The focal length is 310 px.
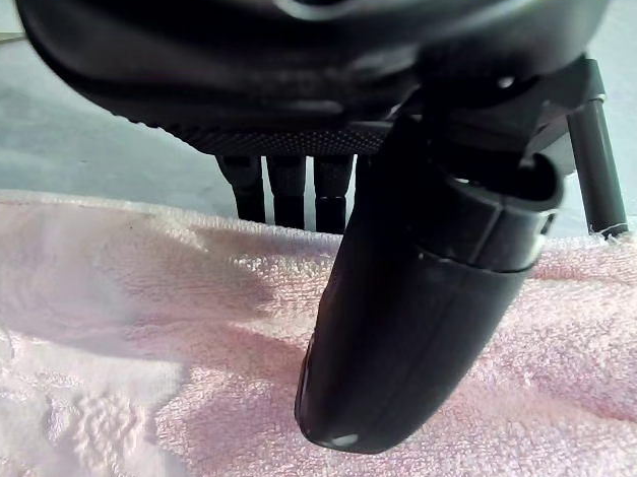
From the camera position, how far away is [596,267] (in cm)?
10.4

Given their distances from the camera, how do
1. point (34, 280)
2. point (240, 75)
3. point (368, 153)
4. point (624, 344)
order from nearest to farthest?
point (240, 75)
point (368, 153)
point (624, 344)
point (34, 280)

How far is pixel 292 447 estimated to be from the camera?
10.1cm

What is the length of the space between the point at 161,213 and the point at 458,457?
0.456 feet

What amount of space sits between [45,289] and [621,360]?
209 mm

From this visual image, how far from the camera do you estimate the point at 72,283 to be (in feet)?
0.421

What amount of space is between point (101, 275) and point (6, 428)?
0.063 meters

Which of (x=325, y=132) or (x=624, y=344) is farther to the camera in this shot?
(x=624, y=344)

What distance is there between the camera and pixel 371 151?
71mm

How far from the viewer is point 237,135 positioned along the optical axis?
6.9cm

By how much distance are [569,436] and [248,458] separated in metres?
0.101

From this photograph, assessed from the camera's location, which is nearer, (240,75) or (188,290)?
(240,75)

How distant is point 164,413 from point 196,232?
67mm

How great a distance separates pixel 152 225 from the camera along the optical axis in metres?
0.130

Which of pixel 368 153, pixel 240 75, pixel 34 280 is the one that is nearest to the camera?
pixel 240 75

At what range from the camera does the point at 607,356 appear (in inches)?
3.62

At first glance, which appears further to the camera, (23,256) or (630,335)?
(23,256)

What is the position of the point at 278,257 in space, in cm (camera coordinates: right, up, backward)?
(-1.5, -0.7, -11.9)

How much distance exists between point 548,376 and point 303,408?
3.16 inches

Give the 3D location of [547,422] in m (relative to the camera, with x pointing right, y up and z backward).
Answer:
(0.071, -0.057, -0.090)

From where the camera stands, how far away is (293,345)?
11.1cm

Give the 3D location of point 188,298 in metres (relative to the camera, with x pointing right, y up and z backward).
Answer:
(-0.050, -0.023, -0.121)

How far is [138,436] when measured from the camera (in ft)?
0.360
